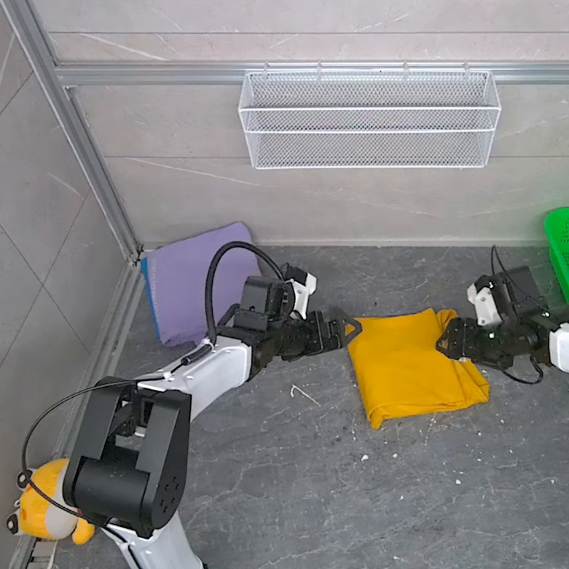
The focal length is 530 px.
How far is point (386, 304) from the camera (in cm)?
112.2
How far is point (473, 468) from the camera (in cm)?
90.0
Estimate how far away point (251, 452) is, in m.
0.916
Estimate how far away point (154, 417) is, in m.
0.492
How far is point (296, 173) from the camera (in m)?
1.112
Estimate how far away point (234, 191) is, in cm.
114.7
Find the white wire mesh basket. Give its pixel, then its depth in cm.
(284, 125), 90.0 cm
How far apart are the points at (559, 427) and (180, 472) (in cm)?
69.1
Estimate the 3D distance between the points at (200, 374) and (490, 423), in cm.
57.4
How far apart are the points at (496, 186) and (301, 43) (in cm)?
49.8
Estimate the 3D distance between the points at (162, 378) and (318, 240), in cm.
73.9
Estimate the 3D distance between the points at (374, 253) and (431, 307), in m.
0.209
